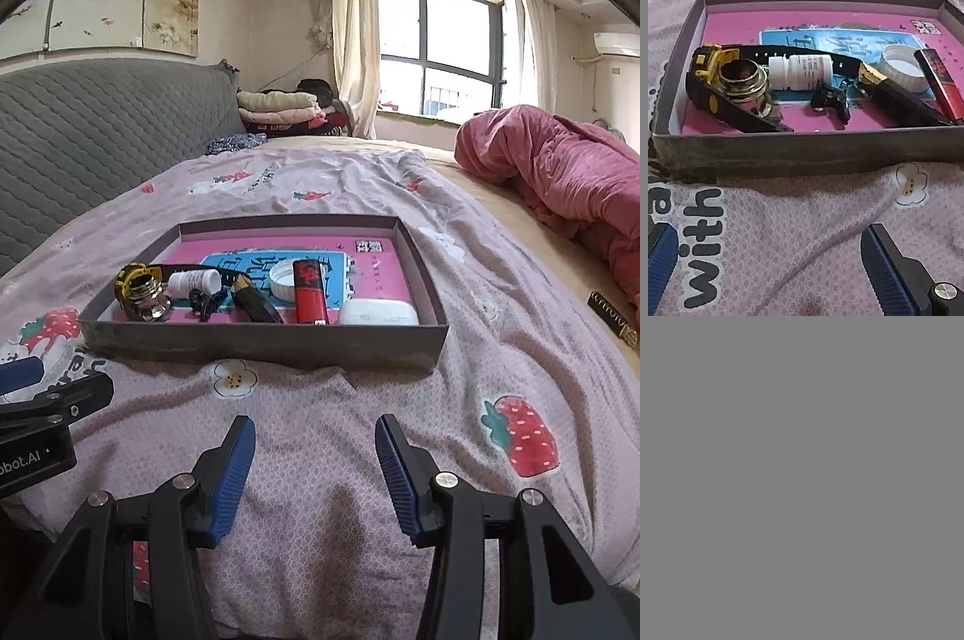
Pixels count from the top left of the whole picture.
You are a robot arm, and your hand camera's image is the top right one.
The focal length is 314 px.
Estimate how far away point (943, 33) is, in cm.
31.5
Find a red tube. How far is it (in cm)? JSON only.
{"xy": [943, 86], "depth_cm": 21.1}
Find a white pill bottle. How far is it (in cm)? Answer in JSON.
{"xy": [803, 68], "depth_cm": 22.0}
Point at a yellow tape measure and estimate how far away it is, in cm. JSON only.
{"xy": [707, 61], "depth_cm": 20.3}
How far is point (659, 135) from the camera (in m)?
0.169
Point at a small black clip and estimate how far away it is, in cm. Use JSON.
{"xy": [832, 101], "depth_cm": 21.6}
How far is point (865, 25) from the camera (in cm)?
31.8
